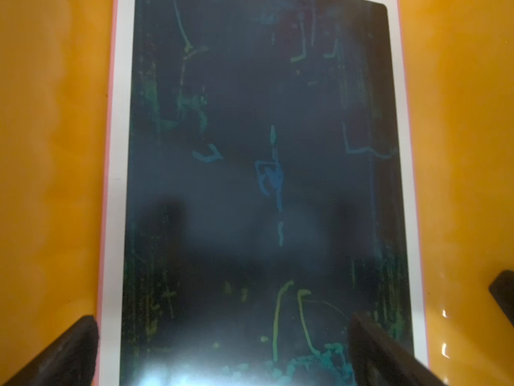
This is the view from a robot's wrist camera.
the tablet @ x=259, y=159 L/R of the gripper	right
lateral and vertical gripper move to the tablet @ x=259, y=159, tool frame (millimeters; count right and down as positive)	[19, -34]
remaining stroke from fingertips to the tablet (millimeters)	72
